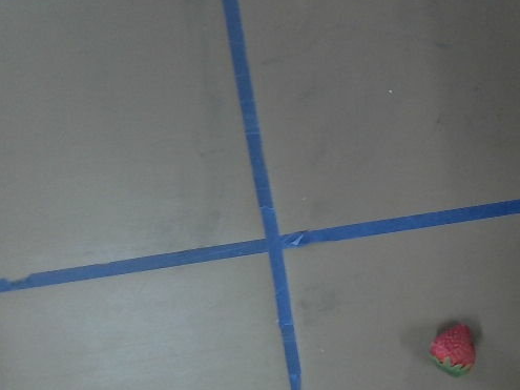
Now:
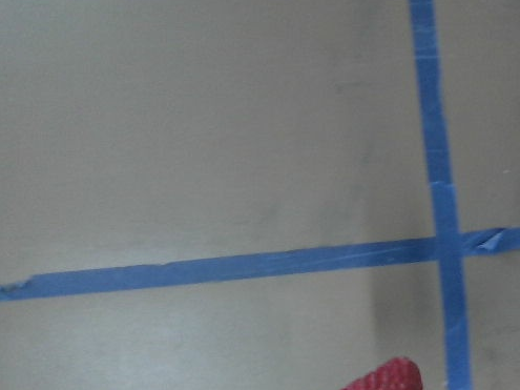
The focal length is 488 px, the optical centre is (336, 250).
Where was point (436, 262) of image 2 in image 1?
[267, 253]
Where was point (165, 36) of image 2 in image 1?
[91, 129]
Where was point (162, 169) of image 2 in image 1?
[99, 208]
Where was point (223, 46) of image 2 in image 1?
[126, 134]
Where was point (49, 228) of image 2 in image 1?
[36, 246]
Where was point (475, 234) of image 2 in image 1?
[288, 236]
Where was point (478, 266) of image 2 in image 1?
[292, 254]
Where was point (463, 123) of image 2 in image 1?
[275, 172]
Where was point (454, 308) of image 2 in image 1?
[280, 278]
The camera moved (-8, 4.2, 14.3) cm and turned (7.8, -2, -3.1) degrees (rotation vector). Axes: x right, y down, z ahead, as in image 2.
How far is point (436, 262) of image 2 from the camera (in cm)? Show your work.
Same point in image 1: (267, 253)
Lens distortion: small
With the camera's turn undone = (267, 253) rotated by (-7.8, 2, 3.1) degrees = (282, 316)
Disparity in x = 282 - 436 = -154 px
Pixels from centre = 282 - 336 = -54 px
Depth = (focal length * move right - pixels from centre * move ahead) / disparity = (488 * (-8) - (-54) * 14.3) / (-154) = (-3904 - (-772.2)) / (-154) = -3131.8 / (-154) = 20.3 cm
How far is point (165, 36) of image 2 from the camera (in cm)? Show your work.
Same point in image 1: (91, 129)
Lens distortion: small
With the camera's turn undone = (91, 129) rotated by (-7.8, 2, 3.1) degrees = (123, 187)
Disparity in y = 187 - 36 = 151 px
Pixels from centre = 187 - 250 = -63 px
Depth = (focal length * move down - pixels from centre * move ahead) / disparity = (488 * 4.2 - (-63) * 14.3) / 151 = (2049.6 - (-900.9)) / 151 = 2950.5 / 151 = 19.5 cm
